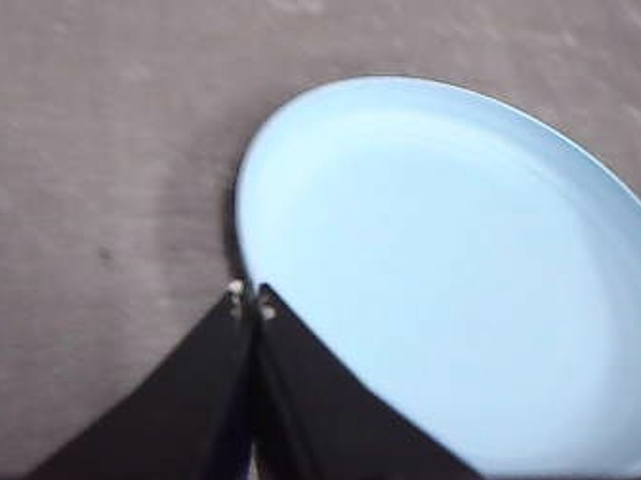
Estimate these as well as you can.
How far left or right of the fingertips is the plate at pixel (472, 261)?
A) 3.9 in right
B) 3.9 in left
A) 3.9 in right
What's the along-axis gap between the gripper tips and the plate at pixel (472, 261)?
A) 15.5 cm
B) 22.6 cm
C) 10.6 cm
B) 22.6 cm
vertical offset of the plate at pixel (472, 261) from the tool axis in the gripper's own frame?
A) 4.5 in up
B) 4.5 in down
B) 4.5 in down
